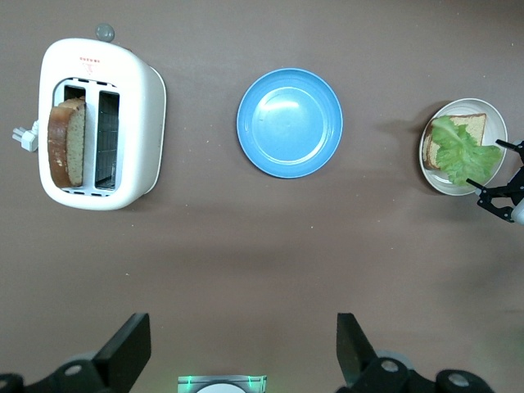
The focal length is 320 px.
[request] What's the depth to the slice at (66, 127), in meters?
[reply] 0.357m
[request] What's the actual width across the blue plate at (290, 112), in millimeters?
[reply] 199mm
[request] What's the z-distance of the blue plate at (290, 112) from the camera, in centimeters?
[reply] 59.6cm
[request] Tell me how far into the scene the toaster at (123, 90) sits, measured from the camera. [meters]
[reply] 0.409m
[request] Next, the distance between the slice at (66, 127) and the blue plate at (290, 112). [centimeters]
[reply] 37.2cm
